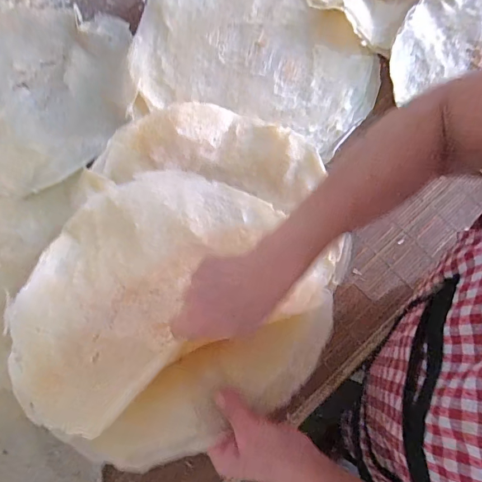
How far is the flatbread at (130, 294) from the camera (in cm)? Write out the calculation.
Edges: (6, 320), (333, 320)
Actual size ≈ 38.3 cm
Size in pixels = 333 - 6 = 327 px
Focal length ≈ 360 px
Depth = focal length · actual size / size in pixels = 360 · 38.3 / 327 = 42.2 cm
